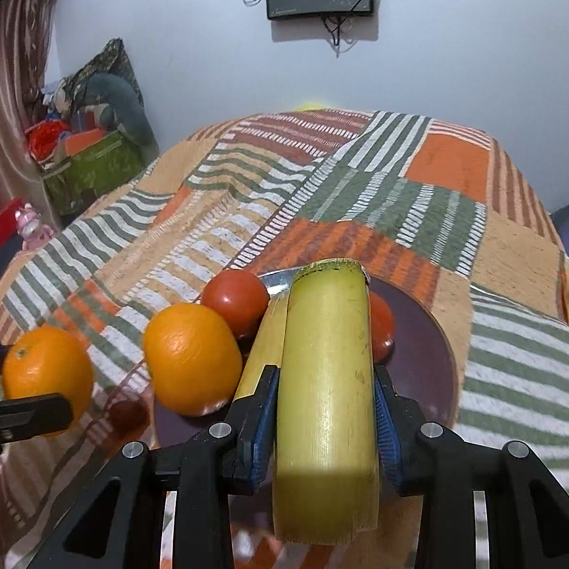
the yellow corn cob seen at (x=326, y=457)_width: 33 mm.
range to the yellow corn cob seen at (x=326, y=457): 84 mm.
